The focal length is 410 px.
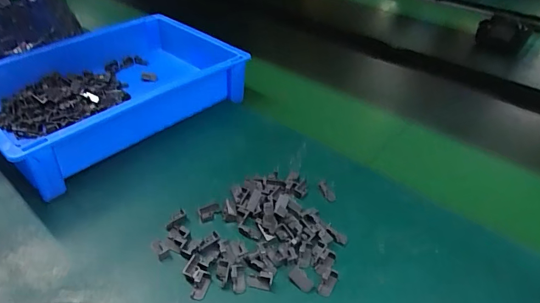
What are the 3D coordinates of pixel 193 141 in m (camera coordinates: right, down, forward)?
(-0.090, -0.012, 0.475)

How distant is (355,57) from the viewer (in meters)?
0.713

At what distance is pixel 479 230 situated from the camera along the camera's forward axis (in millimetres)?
399

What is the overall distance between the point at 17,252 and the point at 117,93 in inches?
9.35

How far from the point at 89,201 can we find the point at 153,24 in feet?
1.034

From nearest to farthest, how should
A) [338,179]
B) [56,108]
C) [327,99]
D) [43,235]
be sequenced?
[43,235] < [338,179] < [56,108] < [327,99]

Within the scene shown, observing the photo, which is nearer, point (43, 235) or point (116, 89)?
point (43, 235)

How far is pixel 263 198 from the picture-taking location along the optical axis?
40.3 cm

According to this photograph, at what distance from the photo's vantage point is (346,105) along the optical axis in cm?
58.2

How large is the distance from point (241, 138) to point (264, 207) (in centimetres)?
11.2

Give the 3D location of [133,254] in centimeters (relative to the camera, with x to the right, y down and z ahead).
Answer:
(-12.3, 9.2, 36.3)

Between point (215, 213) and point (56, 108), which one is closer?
point (215, 213)

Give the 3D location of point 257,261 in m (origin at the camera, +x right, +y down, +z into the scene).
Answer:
(-0.011, 0.095, 0.354)

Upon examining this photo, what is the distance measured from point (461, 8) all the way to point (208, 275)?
2.673 feet

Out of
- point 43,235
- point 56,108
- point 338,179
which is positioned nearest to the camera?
point 43,235

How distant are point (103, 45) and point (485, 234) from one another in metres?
0.536

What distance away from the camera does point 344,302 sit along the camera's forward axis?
0.336 m

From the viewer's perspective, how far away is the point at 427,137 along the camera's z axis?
536mm

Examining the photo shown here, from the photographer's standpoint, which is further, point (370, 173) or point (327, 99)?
point (327, 99)

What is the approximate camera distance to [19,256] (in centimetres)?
36.1

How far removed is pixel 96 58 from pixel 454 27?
2.380ft

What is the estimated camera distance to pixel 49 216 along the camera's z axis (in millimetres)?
400

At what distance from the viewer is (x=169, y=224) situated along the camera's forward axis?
384 millimetres
